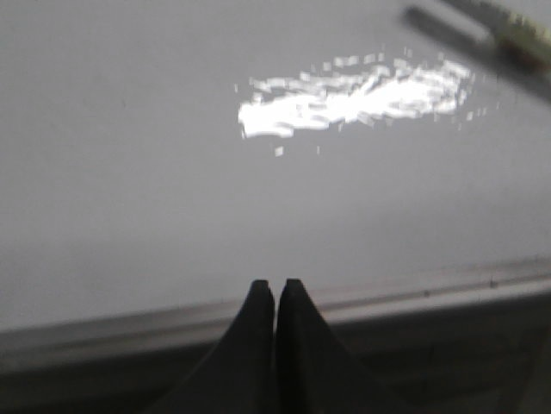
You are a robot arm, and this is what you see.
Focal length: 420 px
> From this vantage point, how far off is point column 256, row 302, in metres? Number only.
0.097
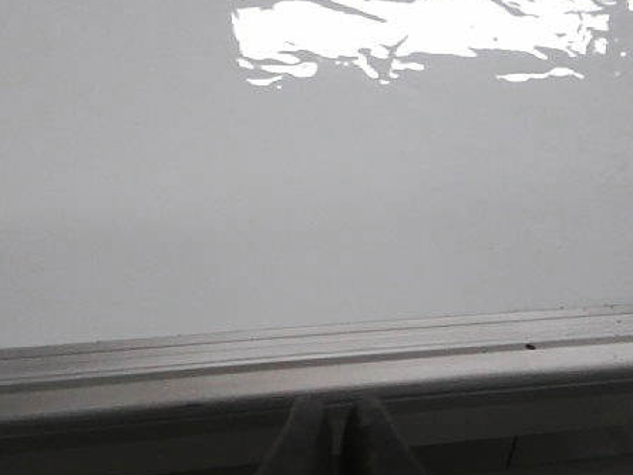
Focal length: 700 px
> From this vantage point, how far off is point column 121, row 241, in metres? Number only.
0.183
